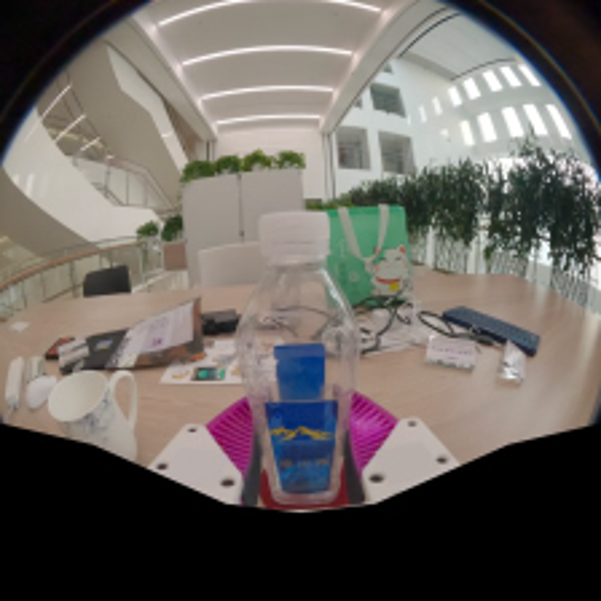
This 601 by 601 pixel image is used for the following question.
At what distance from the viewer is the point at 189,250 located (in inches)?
105.87

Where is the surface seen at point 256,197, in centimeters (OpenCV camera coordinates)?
(-55.1, -122.8, 260.3)

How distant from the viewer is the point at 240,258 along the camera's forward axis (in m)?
0.96

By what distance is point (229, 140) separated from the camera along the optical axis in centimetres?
507.7

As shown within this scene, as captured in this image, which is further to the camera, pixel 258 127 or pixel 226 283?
pixel 258 127

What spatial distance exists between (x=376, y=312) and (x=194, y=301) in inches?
16.73

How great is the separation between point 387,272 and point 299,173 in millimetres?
2504

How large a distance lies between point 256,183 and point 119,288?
2003mm

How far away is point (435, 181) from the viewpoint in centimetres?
250.1

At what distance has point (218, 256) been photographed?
95.5cm

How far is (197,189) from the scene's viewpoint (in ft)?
8.18

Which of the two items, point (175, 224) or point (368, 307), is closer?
point (368, 307)

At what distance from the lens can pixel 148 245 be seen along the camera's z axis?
2.79 m

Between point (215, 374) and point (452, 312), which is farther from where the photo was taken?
point (452, 312)

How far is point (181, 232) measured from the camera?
2.83m

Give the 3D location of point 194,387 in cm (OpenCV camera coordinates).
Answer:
(-15.3, 12.6, 29.2)

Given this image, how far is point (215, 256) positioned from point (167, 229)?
251.0 cm
